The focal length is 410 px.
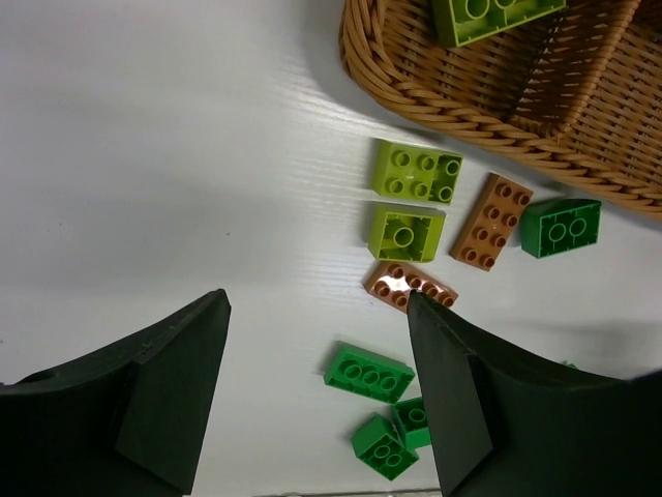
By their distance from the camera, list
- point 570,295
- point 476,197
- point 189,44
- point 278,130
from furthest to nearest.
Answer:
point 570,295 > point 476,197 > point 278,130 > point 189,44

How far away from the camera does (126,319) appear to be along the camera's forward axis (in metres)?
0.254

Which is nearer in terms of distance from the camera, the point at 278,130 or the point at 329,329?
the point at 278,130

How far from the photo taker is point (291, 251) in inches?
10.24

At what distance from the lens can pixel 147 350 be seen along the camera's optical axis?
0.090 metres

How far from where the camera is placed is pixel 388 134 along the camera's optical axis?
245 millimetres

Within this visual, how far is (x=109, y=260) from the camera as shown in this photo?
23.8 cm

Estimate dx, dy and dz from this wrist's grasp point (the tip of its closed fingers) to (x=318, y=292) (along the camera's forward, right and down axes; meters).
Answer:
(0.126, -0.005, 0.011)

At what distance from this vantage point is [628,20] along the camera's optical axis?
0.616 feet

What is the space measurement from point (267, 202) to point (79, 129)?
0.105m

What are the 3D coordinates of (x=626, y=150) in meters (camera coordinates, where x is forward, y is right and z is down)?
(0.281, 0.204, -0.069)

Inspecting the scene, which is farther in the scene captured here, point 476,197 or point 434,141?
point 476,197

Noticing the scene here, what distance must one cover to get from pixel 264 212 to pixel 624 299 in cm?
31.1

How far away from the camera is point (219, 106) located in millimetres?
220

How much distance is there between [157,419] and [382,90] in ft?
0.495

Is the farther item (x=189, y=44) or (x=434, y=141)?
(x=434, y=141)

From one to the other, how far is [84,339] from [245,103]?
0.582 ft

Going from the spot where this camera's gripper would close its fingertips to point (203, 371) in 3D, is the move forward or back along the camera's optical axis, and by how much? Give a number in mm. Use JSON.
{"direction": "back", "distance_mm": 27}

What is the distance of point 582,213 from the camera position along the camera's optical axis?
0.907ft

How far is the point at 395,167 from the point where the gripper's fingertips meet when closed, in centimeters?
11.7

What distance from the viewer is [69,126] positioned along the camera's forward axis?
0.684 ft

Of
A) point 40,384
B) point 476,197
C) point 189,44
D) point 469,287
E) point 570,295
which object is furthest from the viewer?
point 570,295

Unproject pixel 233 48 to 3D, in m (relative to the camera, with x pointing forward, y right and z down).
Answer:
(0.211, -0.053, -0.105)

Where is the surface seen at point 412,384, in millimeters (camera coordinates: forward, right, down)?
(326, 62, 109)

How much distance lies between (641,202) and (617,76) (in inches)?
3.50

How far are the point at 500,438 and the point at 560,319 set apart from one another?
1.006 feet

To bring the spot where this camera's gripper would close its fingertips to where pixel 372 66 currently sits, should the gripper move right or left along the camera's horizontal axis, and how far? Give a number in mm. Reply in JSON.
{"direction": "right", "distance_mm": 23}
